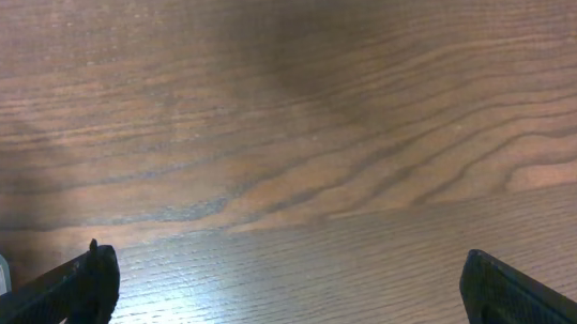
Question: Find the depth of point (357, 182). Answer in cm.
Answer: Close to 26.2 cm.

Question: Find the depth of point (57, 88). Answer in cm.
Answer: Close to 24.4 cm.

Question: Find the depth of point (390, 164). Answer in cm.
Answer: Close to 26.5 cm.

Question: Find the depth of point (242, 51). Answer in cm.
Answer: Close to 25.7 cm.

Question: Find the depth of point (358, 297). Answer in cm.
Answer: Close to 25.9 cm.

